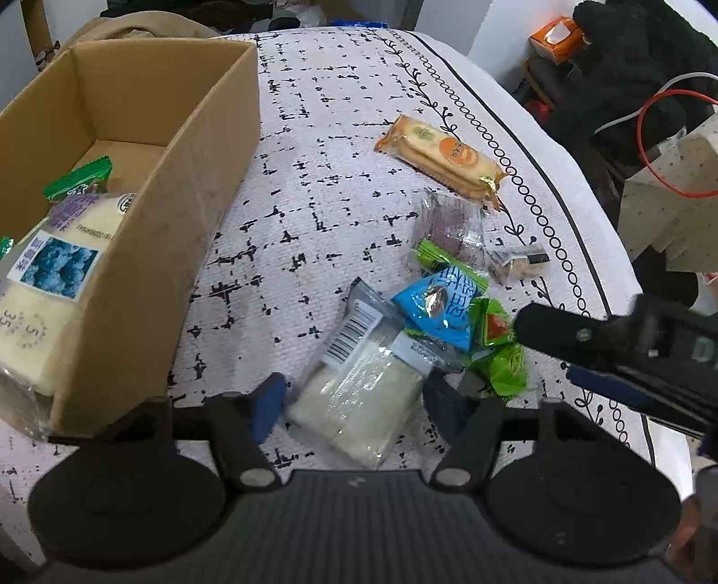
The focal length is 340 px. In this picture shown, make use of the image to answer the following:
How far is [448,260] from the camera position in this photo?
6.76 inches

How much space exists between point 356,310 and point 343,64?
0.283 meters

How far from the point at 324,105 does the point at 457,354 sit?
0.230 metres

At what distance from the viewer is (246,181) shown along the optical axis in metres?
0.211

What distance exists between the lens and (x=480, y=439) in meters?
0.072

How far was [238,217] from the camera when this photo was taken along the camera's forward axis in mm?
199

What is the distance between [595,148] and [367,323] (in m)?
0.680

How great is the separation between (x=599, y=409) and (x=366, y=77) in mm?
364

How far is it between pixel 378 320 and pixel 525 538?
4.77 inches

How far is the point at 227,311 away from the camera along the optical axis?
0.573 ft

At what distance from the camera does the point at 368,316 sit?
15.6 cm

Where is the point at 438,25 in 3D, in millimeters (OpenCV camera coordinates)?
(218, -715, 635)

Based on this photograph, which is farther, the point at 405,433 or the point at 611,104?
the point at 611,104

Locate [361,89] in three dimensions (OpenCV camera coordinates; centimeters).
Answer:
(0.6, -20.0, 27.4)

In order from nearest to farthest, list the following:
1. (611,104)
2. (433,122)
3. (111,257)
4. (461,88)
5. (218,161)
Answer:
(111,257)
(218,161)
(433,122)
(461,88)
(611,104)

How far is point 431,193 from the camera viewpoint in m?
0.227

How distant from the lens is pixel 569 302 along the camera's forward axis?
0.718ft

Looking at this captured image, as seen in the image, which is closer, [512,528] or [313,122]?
[512,528]

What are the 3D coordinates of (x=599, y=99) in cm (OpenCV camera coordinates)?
(47.7, -38.9, 43.3)

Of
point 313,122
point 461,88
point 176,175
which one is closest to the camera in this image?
point 176,175

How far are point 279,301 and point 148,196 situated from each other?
98mm

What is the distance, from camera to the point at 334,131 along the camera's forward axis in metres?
0.238

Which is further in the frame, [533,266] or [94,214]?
[533,266]
